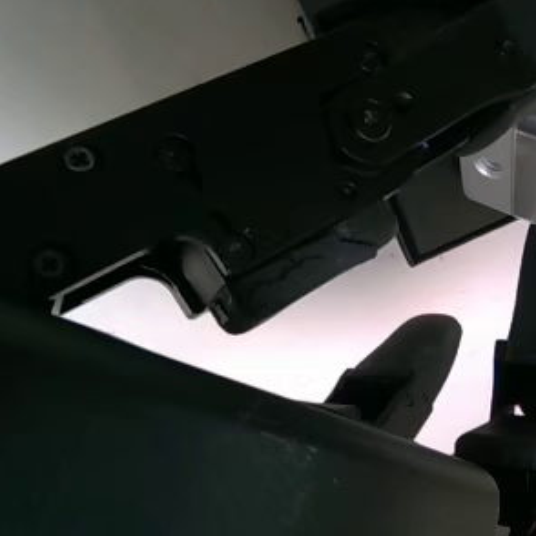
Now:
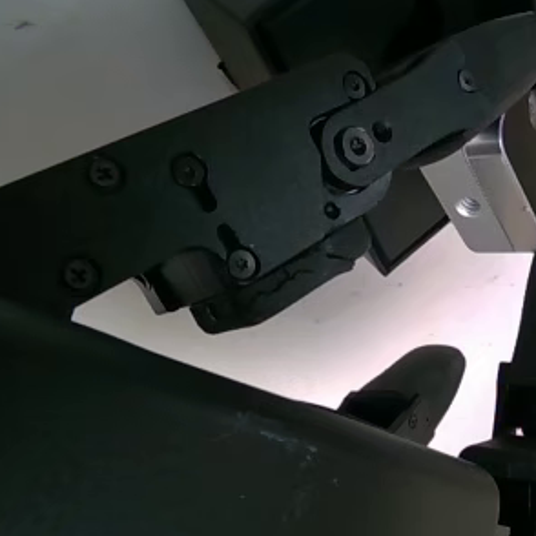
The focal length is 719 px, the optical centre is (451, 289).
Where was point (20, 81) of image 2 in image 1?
out of view
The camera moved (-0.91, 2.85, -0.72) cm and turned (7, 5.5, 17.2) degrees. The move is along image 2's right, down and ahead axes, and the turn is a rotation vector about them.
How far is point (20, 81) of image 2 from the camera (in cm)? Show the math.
Match in image 1: out of view, so can't triangulate
Depth ≈ 15.3 cm
